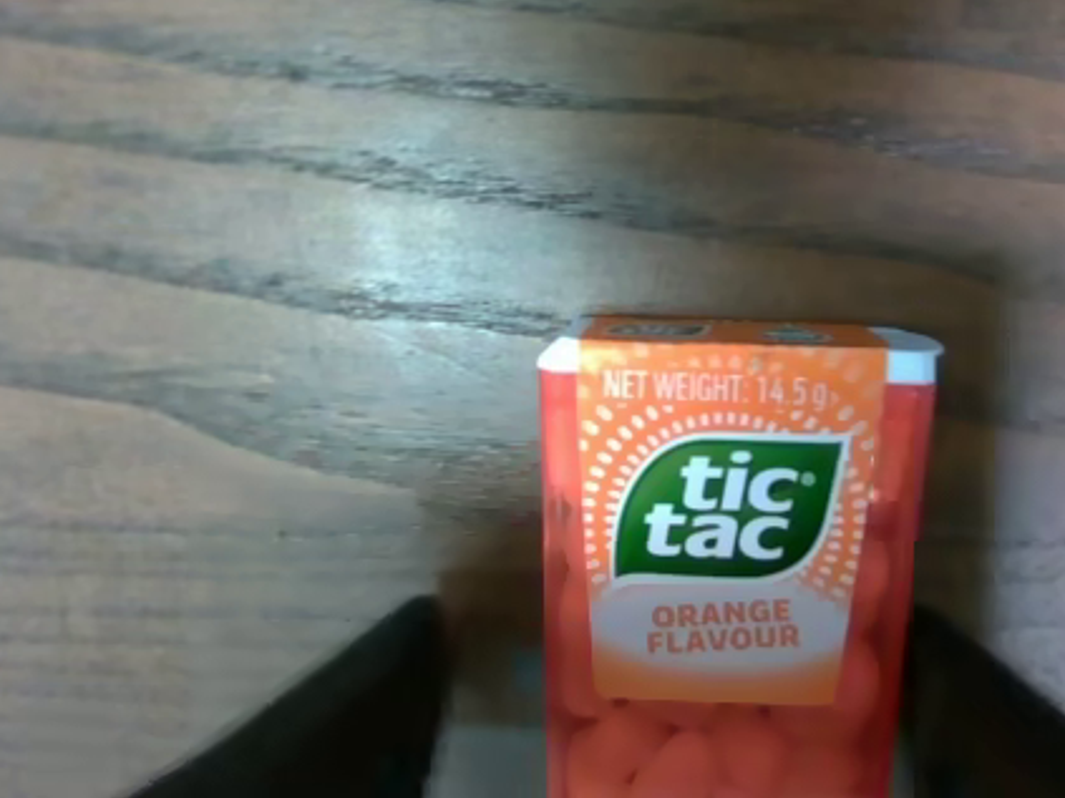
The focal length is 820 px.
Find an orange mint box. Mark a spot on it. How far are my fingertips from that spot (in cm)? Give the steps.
Where the fingertips would meet: pixel (656, 654), depth ~ 9.6 cm
Orange mint box: pixel (736, 429), depth ~ 7.9 cm
Ahead = object depth - fingertip depth = 7.9 - 9.6 = -1.7 cm
Right of the fingertips ~ 0.8 cm
Down from the fingertips ~ -2.8 cm
Distance = sqrt(ahead**2 + right**2 + down**2) = sqrt((-1.7)**2 + 0.8**2 + (-2.8)**2) = 3.4 cm
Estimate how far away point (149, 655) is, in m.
0.101
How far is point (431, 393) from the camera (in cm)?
9.4
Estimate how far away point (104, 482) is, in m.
0.097
